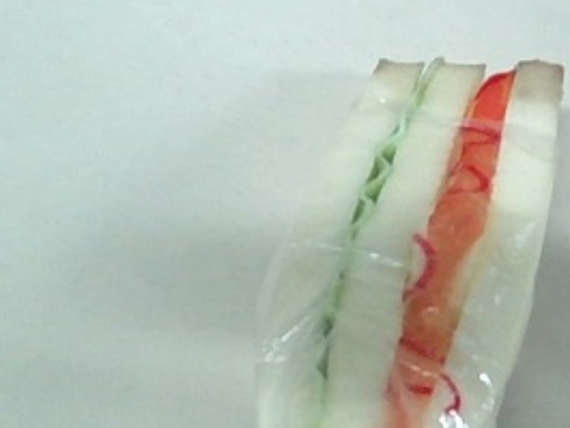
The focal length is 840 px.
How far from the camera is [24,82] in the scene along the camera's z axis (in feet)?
0.817

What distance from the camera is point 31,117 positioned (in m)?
0.250

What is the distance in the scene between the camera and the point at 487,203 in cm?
14.8

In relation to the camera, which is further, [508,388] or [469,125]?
[508,388]

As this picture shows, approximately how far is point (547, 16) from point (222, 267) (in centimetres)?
11.7

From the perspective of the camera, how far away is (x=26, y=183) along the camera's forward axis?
0.828ft

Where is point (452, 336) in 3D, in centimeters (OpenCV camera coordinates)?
(2.8, 2.1, 13.6)

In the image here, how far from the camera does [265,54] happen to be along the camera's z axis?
0.785ft

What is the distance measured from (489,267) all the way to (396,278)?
0.017 m

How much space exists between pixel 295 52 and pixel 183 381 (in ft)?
0.334

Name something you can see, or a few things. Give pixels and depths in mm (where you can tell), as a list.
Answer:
- clear-wrapped sandwich [414,312]
- cream tray [52,162]: 251 mm

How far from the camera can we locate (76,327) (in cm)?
25.6

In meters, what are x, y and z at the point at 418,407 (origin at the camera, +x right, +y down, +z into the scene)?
(0.021, 0.031, 0.131)

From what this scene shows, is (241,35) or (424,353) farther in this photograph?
(241,35)

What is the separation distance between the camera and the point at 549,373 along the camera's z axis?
24.0cm

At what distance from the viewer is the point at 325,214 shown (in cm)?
15.1

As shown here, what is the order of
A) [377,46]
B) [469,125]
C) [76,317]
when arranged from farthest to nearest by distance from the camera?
1. [76,317]
2. [377,46]
3. [469,125]
